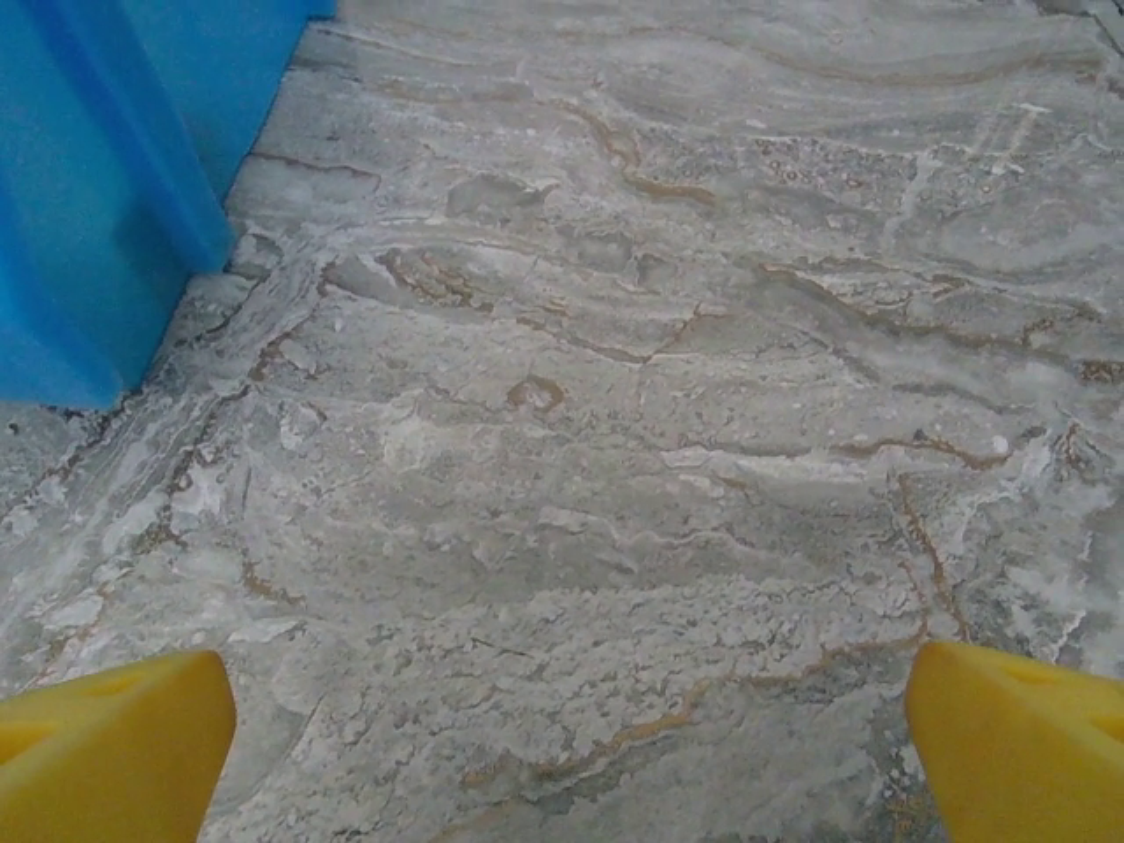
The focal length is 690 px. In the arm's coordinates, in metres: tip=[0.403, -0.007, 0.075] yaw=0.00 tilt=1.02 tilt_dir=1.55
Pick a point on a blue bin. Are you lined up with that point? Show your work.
Blue bin: at (134, 100)
Going straight down, the gripper lands at: (564, 746)
Gap right in the image ≈ -0.096 m
Gap up in the image ≈ 0.126 m
Image right, in the arm's axes = (cos(yaw), sin(yaw)) = (cos(0.00), sin(0.00)) = (1.000, 0.000)
Image up, in the arm's axes = (-sin(yaw), cos(yaw)) = (0.000, 1.000)
Move = gap right × image right + gap up × image up = -0.096 × (1.000, 0.000) + 0.126 × (0.000, 1.000) = (-0.096, 0.126) m
Goal = tip + move = (0.403, -0.007) + (-0.096, 0.126) = (0.307, 0.119) m
Length of the move = √((-0.096)² + 0.126²) = 0.158 m
Lined up (within 0.02 m)? 0.158 ≥ 0.02, so no
